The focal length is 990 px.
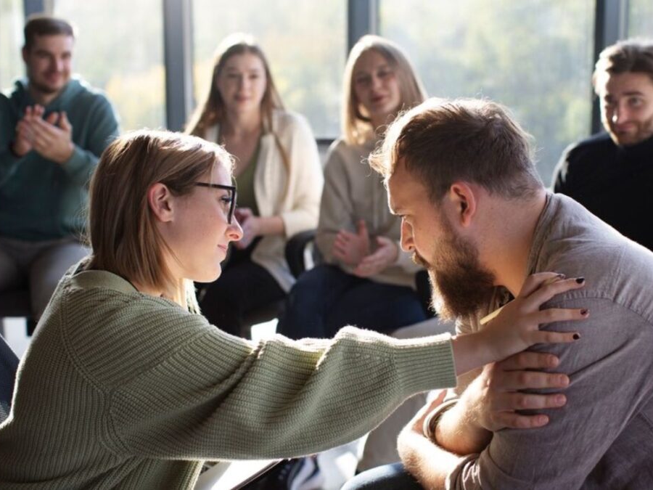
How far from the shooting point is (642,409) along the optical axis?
148 cm

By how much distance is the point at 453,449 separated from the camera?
5.89ft

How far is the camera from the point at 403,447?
190 centimetres

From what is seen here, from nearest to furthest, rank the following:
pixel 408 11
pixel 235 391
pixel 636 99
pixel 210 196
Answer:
pixel 235 391
pixel 210 196
pixel 636 99
pixel 408 11

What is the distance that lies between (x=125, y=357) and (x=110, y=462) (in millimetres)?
185

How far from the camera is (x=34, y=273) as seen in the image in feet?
11.7

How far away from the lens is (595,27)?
439cm

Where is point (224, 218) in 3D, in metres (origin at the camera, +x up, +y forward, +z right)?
(0.05, 1.80, -0.19)

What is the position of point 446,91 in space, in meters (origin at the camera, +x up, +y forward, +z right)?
(0.73, 4.75, 0.58)

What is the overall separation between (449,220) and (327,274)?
1.86 metres

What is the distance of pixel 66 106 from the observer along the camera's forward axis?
3952 millimetres

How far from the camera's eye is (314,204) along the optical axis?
12.6 ft

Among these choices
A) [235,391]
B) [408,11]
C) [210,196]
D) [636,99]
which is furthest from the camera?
[408,11]

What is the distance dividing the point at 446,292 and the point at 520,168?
0.29 meters

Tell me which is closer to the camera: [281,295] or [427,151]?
[427,151]

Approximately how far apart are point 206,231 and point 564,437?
728 mm

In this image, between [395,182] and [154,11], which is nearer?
[395,182]

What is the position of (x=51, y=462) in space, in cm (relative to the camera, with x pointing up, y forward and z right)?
(-35, 160, -44)

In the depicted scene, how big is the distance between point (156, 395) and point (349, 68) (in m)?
2.38

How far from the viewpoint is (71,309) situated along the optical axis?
162 cm

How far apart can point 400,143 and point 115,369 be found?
60 cm

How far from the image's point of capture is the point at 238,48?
3866 millimetres
